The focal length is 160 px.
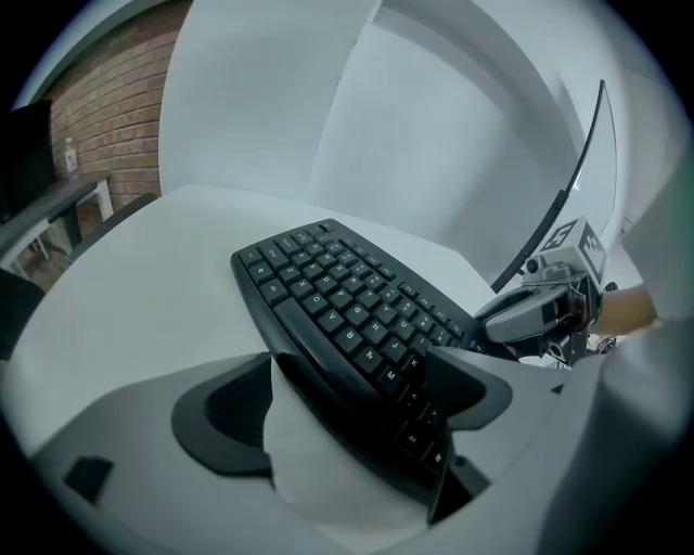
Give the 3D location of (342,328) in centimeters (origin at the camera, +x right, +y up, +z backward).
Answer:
(-0.4, -3.8, -11.0)

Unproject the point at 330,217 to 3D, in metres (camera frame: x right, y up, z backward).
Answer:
(-0.040, 0.124, -0.342)

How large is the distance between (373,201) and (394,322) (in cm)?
50.9

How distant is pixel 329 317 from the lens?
11.1 cm

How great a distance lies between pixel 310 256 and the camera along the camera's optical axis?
0.162 metres

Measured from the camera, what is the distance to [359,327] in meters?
0.110

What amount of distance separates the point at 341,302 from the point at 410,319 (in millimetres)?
64

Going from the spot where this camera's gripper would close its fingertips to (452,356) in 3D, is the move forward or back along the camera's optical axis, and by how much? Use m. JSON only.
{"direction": "back", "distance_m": 0.044}

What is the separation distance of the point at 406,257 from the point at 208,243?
0.332 metres

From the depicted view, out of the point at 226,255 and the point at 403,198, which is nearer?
the point at 226,255

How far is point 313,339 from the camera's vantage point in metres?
0.109

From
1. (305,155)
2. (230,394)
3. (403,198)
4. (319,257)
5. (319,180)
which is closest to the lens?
(230,394)

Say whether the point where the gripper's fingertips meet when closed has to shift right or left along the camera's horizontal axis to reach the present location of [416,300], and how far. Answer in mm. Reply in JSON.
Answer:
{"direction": "right", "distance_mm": 58}

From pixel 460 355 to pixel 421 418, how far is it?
0.065 m

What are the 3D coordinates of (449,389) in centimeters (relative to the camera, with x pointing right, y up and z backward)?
(4.7, -5.3, -5.9)

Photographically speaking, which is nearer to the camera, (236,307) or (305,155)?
(236,307)

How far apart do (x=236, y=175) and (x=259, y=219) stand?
0.532 ft

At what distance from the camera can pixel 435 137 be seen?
1.317 feet

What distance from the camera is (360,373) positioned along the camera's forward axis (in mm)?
97

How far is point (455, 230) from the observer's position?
0.639m

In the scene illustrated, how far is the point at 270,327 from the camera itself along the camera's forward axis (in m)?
0.124

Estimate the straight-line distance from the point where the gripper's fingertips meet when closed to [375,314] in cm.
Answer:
2.8

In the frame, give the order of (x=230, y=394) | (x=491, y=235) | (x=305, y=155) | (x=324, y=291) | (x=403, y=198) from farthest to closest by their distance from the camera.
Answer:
(x=491, y=235), (x=403, y=198), (x=305, y=155), (x=324, y=291), (x=230, y=394)

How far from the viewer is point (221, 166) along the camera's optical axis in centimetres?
26.6

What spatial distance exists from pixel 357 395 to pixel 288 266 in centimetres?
10.9

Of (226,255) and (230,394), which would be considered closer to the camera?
(230,394)

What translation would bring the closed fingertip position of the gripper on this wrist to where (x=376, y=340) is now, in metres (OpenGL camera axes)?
(0.012, 0.008, 0.003)
